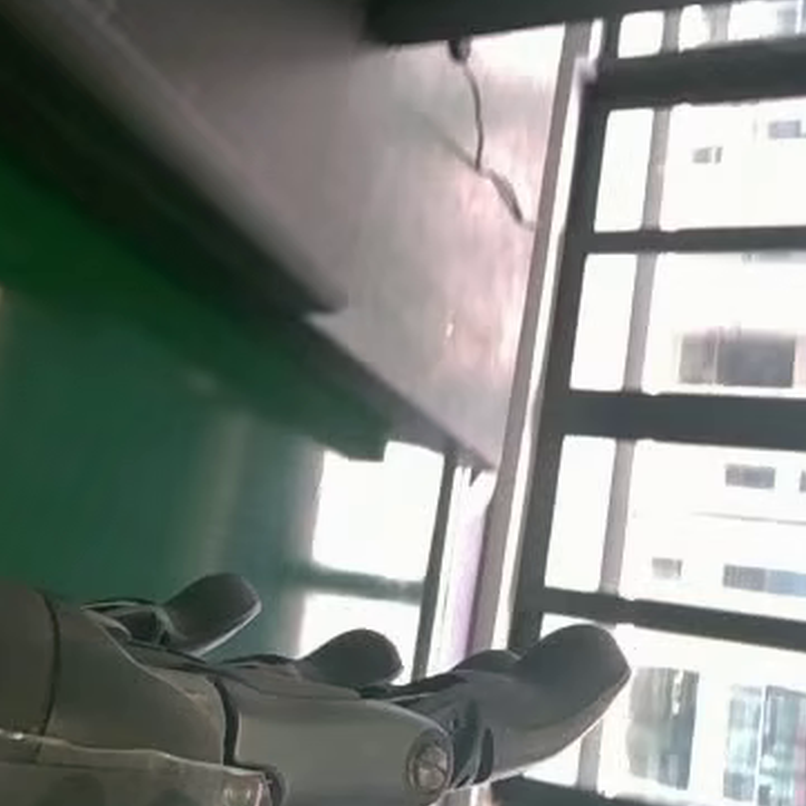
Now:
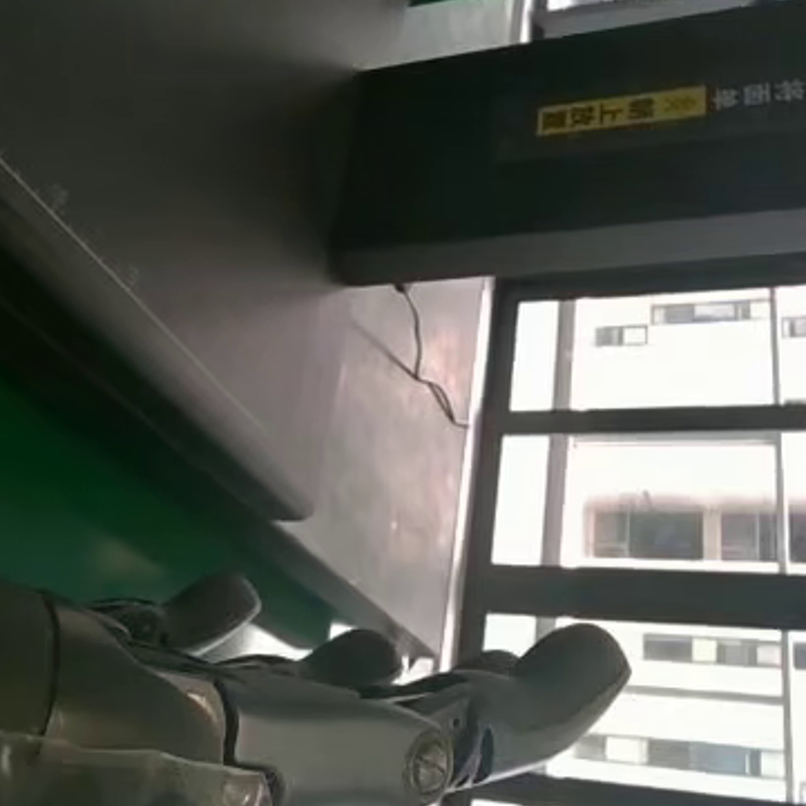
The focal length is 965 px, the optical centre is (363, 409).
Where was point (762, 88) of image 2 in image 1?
out of view
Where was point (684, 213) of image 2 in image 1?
out of view
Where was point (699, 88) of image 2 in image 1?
out of view
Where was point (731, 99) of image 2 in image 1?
out of view
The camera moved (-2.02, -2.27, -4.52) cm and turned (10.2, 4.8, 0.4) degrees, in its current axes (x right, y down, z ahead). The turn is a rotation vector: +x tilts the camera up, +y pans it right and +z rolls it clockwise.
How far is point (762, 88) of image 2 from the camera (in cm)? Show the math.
In image 1: out of view, so can't triangulate
Depth ≈ 49.5 cm
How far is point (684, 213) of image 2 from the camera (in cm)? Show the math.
In image 1: out of view, so can't triangulate
Depth ≈ 48.0 cm
